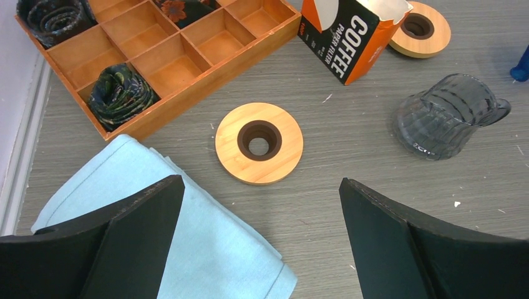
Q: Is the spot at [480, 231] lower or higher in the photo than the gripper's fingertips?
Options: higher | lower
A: lower
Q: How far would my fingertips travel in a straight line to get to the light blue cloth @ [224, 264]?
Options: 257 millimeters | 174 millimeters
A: 174 millimeters
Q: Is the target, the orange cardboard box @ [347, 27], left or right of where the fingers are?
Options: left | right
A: right
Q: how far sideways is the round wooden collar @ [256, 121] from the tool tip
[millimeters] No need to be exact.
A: left by 9 millimeters
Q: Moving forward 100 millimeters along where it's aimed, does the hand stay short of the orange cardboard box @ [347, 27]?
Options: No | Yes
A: Yes
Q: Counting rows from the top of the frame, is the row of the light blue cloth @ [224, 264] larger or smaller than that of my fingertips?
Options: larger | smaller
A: larger
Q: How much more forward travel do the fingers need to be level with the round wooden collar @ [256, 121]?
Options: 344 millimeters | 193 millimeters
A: 193 millimeters
